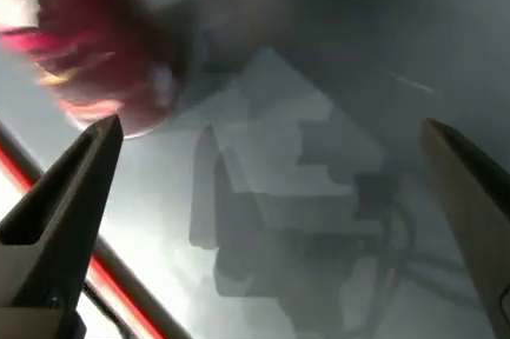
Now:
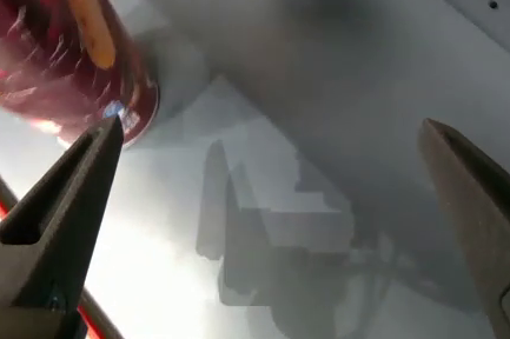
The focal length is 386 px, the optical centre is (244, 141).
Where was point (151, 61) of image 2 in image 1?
[178, 35]
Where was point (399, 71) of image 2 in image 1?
[436, 32]
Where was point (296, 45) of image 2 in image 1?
[326, 10]
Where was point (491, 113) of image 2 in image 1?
out of view
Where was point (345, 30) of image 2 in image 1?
out of view
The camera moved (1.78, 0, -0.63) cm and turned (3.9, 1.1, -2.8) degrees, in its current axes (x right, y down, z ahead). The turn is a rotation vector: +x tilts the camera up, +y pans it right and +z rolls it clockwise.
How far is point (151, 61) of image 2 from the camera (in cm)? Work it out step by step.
In image 1: (178, 35)
Lens distortion: small
With the camera's turn undone = (178, 35) rotated by (-3.9, -1.1, 2.8) degrees = (176, 59)
Parallax in x = 176 - 151 = 25 px
Pixels from centre = 176 - 244 = -68 px
Depth = (focal length * move right - pixels from centre * move ahead) / parallax = (386 * 1.78 - (-68) * (-0.63)) / 25 = (687.08 - 42.84) / 25 = 644.24 / 25 = 25.8 cm
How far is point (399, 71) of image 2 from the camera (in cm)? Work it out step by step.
In image 1: (436, 32)
Lens distortion: small
With the camera's turn undone = (436, 32) rotated by (-3.9, -1.1, 2.8) degrees = (428, 70)
Parallax in x = 428 - 399 = 29 px
Pixels from centre = 428 - 244 = 184 px
Depth = (focal length * move right - pixels from centre * move ahead) / parallax = (386 * 1.78 - 184 * (-0.63)) / 29 = (687.08 - (-115.92)) / 29 = 803 / 29 = 27.7 cm
